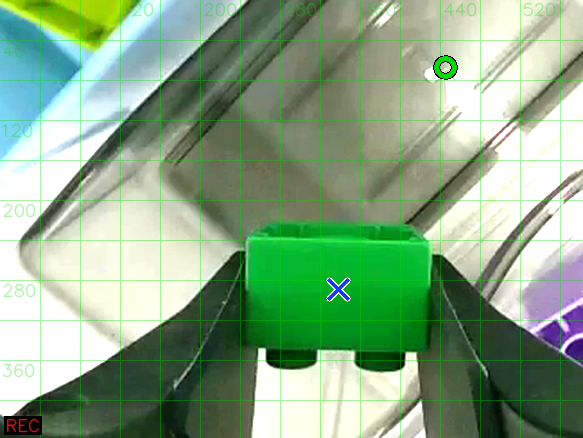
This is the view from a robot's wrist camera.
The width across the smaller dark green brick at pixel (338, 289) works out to 3.1 centimeters.
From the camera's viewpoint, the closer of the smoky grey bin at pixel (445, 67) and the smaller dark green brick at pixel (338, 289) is the smaller dark green brick.
